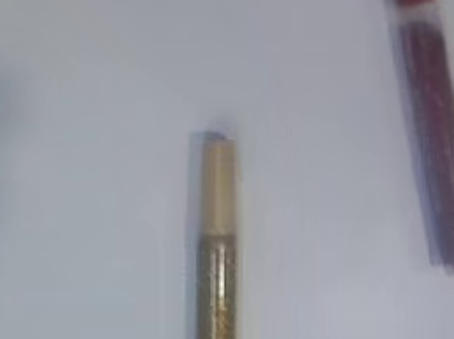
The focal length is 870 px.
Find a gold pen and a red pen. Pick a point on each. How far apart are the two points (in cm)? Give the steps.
Gold pen: at (216, 309), depth: about 30.1 cm
Red pen: at (426, 101), depth: about 30.4 cm
Gap across the image: about 10.3 cm
Depth gap = 30.4 - 30.1 = 0.3 cm
Straight-line distance = sqrt(gap across the image^2 + depth gap^2) = sqrt(10.3^2 + 0.3^2) = 10.3 cm
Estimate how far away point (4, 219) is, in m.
0.294
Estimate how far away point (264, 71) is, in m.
0.301
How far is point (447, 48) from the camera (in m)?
0.310
